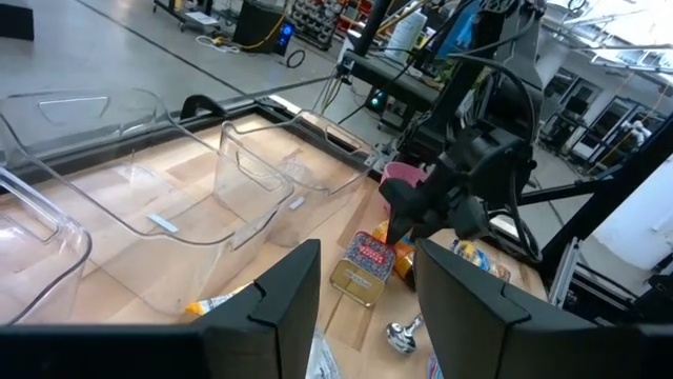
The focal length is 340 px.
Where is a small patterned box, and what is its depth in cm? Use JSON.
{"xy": [363, 270], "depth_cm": 41.7}
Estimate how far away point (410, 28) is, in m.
1.33
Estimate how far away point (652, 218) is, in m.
3.36
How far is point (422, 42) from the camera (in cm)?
132.5
